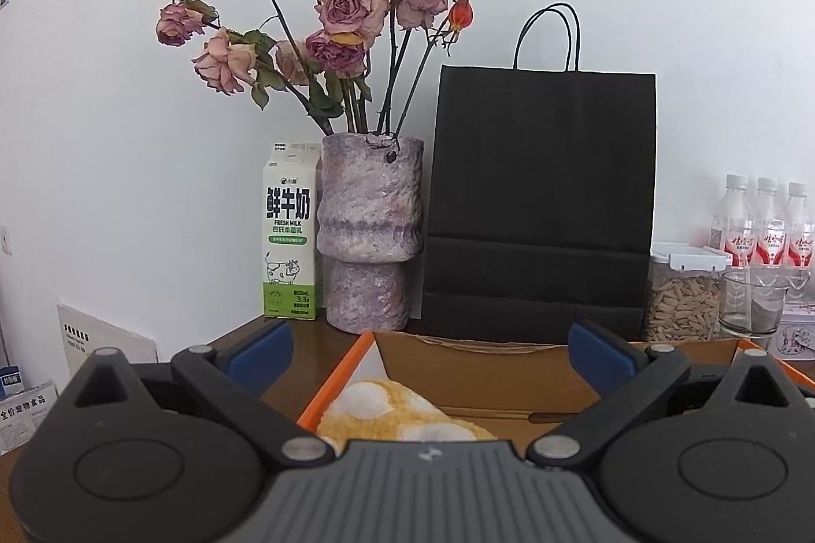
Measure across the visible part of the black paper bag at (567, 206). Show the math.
True size ≈ 24.8 cm
Endpoints: (429, 200), (652, 211)
Size in pixels = sqrt((652 - 429)^2 + (211 - 200)^2) = 223 px
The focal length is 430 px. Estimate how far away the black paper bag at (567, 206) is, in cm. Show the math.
Depth = focal length * true size / size in pixels = 430 * 24.8 / 223 = 47.8 cm
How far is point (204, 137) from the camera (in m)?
0.66
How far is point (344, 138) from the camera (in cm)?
47.8
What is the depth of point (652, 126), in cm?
41.9
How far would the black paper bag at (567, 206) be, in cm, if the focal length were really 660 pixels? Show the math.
Depth = focal length * true size / size in pixels = 660 * 24.8 / 223 = 73.4 cm
